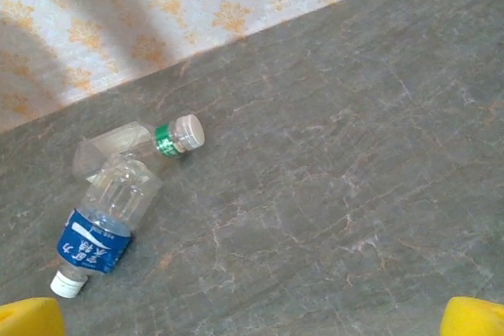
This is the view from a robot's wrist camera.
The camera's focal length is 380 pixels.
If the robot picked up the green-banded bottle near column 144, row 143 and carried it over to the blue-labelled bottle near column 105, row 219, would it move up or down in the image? Down
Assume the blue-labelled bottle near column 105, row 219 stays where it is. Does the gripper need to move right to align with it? No
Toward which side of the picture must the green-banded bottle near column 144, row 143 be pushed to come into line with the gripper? Right
